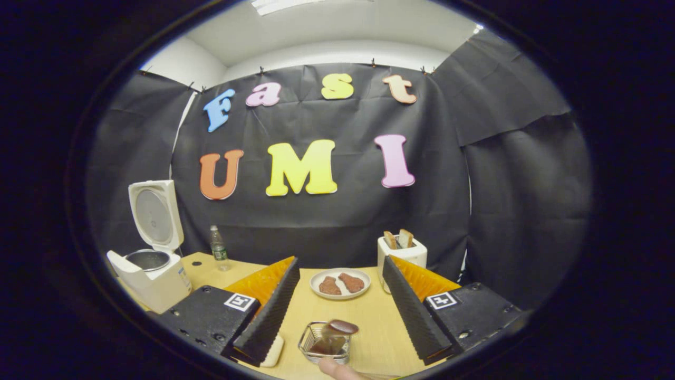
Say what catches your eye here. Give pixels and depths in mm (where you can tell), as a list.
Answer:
- table (368, 316): 310 mm
- bottle (217, 249): 524 mm
- rice cooker (153, 279)

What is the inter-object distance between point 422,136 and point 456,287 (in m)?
0.911

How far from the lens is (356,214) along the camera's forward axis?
2.509 ft

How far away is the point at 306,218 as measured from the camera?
76.8cm

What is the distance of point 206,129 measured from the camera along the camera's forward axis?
0.769m

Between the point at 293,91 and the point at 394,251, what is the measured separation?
3.551 ft

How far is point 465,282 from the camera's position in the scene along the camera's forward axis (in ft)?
2.204

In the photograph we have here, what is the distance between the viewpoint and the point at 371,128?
82.0 centimetres

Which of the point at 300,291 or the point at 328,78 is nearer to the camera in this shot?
the point at 300,291

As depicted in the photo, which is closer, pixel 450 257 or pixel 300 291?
pixel 300 291

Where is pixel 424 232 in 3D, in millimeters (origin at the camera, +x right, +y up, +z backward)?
(435, -225, -769)

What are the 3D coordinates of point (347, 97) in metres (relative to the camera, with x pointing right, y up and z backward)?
(0.049, 0.641, -0.839)

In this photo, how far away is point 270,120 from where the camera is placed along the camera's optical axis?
2.725 feet

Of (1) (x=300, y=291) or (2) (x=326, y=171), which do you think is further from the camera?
(2) (x=326, y=171)

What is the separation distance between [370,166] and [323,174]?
23.3 centimetres

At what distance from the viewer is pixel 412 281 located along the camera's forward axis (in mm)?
99

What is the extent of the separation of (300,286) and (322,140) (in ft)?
2.496

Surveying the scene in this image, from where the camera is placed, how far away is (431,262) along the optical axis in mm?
765
